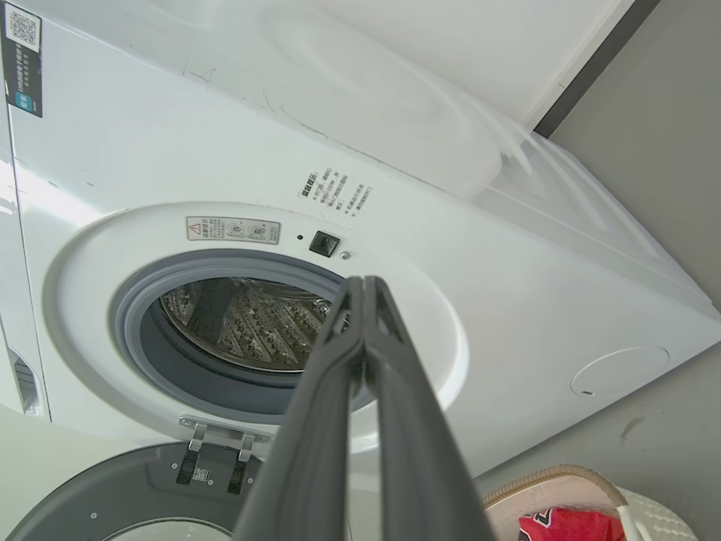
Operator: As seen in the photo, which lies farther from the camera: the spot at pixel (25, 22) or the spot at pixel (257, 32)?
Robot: It's the spot at pixel (257, 32).
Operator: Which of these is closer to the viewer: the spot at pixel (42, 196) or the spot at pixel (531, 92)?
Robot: The spot at pixel (42, 196) is closer.
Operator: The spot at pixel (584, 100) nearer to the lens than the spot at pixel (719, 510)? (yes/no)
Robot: no
